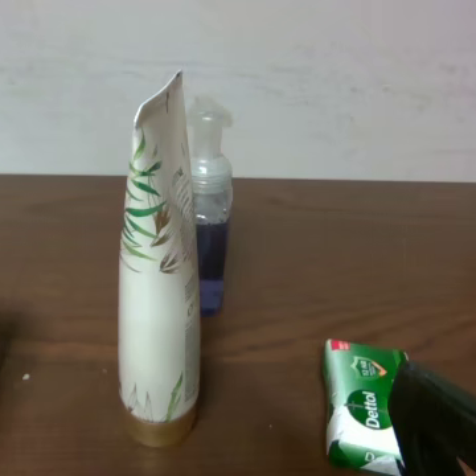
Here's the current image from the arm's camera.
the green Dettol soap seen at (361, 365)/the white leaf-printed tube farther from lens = green Dettol soap
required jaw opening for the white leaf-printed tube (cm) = 4
